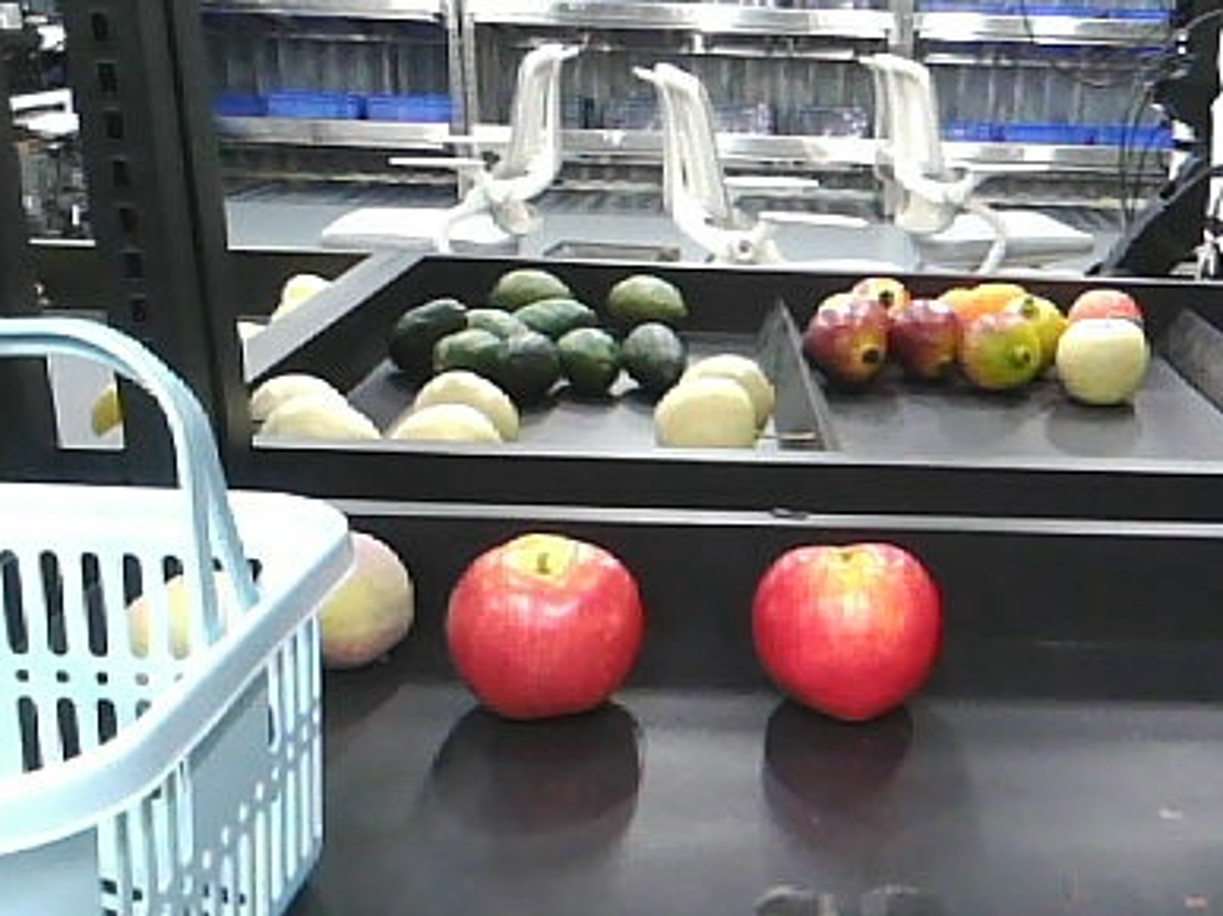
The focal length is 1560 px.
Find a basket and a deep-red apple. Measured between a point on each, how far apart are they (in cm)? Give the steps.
Basket: pixel (77, 721), depth ≈ 66.9 cm
Deep-red apple: pixel (548, 604), depth ≈ 76.8 cm
Offset across the image ≈ 18.7 cm
Depth offset = 76.8 − 66.9 = 9.9 cm
Distance = √(offset across the image² + depth offset²) = √(18.7² + 9.9²) = 21.2 cm
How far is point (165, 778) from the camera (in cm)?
47.9
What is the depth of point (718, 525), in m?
0.892
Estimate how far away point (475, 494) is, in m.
0.994
